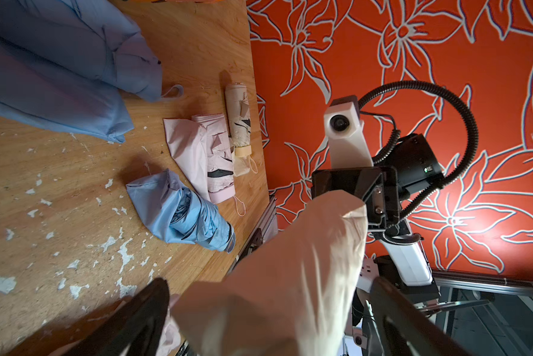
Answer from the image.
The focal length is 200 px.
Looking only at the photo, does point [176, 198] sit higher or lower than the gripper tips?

higher

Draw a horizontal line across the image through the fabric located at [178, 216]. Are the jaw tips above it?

no

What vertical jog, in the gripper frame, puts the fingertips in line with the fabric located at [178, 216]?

down by 86mm

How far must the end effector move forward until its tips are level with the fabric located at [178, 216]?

157mm

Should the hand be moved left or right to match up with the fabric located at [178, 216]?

left

